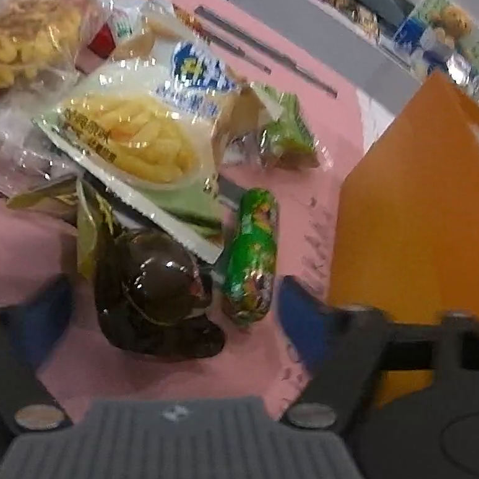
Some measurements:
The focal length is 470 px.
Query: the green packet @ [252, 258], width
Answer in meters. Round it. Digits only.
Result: 0.02
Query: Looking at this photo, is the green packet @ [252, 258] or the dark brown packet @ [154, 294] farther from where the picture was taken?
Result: green packet
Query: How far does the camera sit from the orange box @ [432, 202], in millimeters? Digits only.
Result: 185
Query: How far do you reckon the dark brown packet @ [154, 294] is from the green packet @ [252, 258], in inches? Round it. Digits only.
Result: 3
